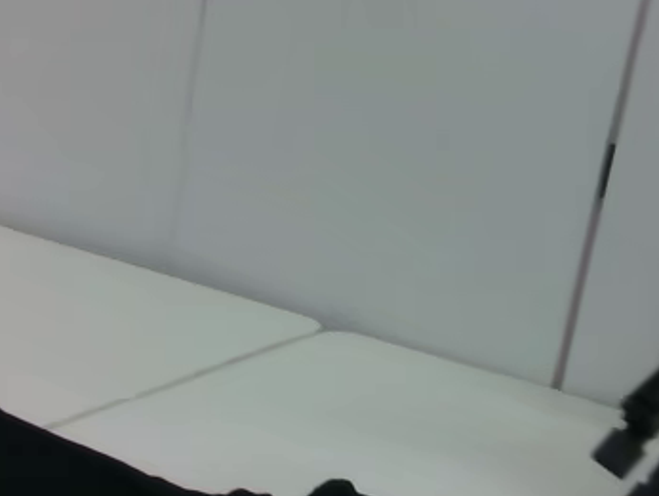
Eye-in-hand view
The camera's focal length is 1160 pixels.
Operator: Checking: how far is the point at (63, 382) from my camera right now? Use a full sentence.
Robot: From the lens, the point at (63, 382) is about 72.2 centimetres away.
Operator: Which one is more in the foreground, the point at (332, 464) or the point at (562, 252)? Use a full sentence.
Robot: From the camera's viewpoint, the closer of the point at (332, 464) and the point at (562, 252) is the point at (332, 464).
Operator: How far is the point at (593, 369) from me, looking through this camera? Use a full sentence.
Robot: In camera coordinates, the point at (593, 369) has a depth of 89.0 centimetres.
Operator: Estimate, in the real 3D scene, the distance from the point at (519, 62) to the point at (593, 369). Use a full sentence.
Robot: The Euclidean distance from the point at (519, 62) to the point at (593, 369) measures 24.0 centimetres.
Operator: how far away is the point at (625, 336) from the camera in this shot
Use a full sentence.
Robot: The camera sees the point at (625, 336) at a depth of 87.6 centimetres.
